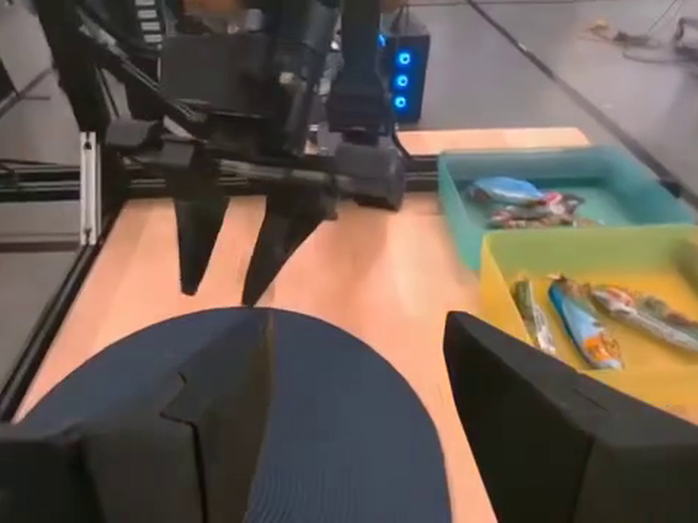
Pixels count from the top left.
### What is the distance between the camera and point [524, 111]?
[A] 2987 mm [B] 1899 mm [C] 1207 mm
[A]

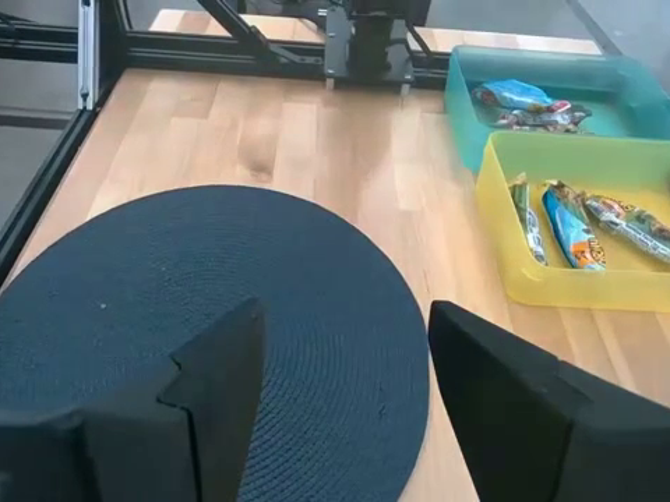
### What is the distance between the camera and point [526, 350]?
[A] 142 mm [B] 78 mm [C] 473 mm [D] 260 mm
[B]

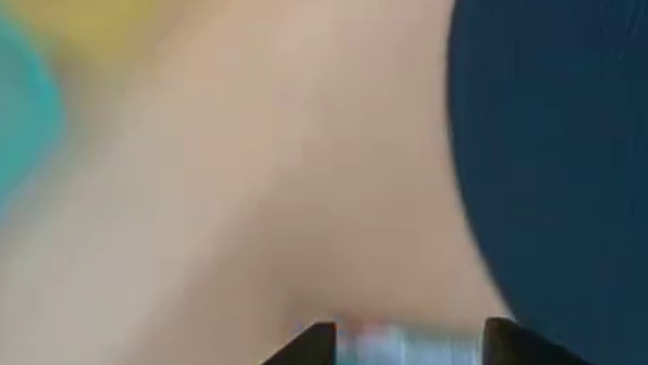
### What is the distance between the camera and point [332, 76]?
[A] 285 mm [B] 535 mm [C] 1005 mm [D] 1889 mm
[A]

